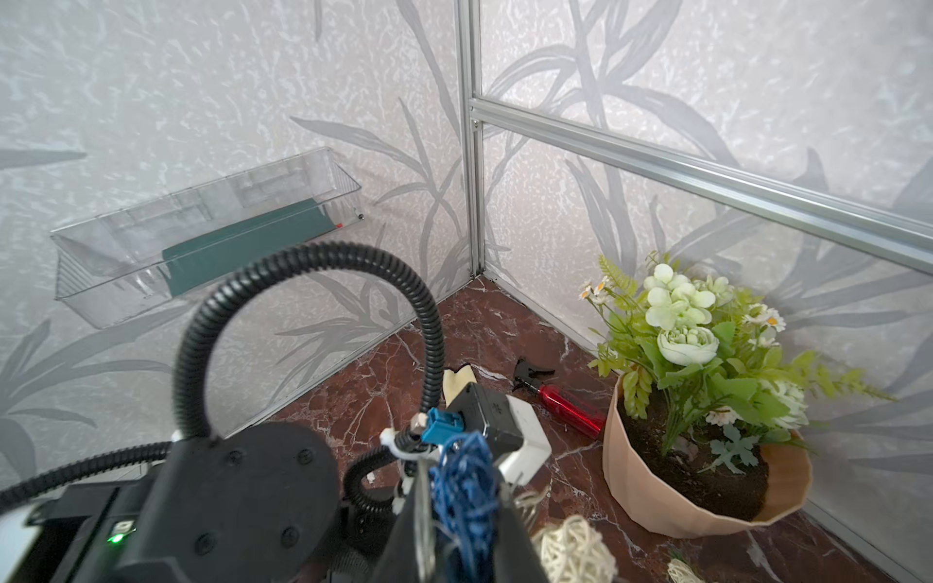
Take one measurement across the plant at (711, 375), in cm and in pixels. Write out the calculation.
Physical size ≈ 19.4 cm
Edge pixels: (662, 443), (764, 304)
Apparent size = √((764 - 662)² + (443 - 304)²) = 172 px
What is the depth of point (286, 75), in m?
0.47
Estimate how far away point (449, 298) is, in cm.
83.2
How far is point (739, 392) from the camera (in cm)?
30.9
